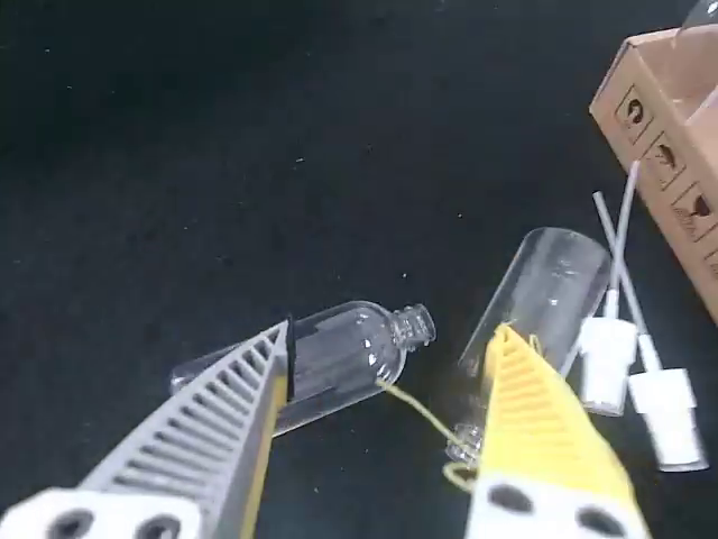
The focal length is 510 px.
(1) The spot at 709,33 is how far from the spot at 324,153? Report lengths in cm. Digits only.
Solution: 20.4
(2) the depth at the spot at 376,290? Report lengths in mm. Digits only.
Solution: 260
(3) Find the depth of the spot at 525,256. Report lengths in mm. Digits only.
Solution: 243
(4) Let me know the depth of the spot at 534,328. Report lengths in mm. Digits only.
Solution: 223
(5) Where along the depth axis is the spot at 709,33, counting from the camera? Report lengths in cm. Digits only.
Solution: 25.0
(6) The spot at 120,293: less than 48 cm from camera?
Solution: yes
